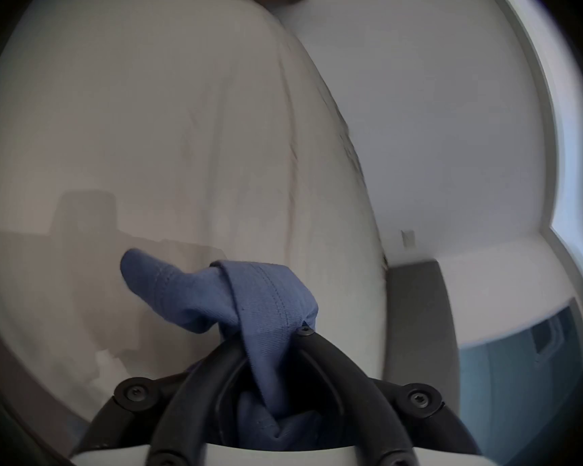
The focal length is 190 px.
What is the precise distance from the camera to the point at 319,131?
0.56 meters

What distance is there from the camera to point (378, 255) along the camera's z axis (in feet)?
3.99

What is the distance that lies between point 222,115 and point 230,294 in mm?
209

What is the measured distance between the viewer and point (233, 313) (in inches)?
3.24

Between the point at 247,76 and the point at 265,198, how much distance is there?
0.23 m

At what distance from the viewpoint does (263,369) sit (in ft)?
0.23

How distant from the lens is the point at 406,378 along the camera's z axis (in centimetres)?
78.4

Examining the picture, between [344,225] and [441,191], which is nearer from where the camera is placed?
[344,225]

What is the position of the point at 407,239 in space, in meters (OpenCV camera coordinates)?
(0.986, 0.059, 1.456)

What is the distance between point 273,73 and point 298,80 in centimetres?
21.4

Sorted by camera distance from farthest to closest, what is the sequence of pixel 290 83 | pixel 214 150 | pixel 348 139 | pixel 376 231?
pixel 376 231, pixel 348 139, pixel 290 83, pixel 214 150

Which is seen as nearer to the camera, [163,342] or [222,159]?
[163,342]

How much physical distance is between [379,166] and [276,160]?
120.8cm

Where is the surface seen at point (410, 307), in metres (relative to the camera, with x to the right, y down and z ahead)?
(0.884, 0.548, 1.191)

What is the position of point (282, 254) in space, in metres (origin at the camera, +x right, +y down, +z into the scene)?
(-0.012, 0.029, 0.252)

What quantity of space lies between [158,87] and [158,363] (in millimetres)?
240

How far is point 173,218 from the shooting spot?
0.13 m

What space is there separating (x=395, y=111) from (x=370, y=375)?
1490 millimetres

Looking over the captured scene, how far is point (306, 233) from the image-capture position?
32.6cm

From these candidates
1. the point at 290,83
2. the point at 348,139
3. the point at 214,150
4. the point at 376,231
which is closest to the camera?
the point at 214,150

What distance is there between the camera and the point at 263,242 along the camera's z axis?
0.23 m

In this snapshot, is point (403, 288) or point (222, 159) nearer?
point (222, 159)

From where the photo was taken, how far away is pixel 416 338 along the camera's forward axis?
0.96m
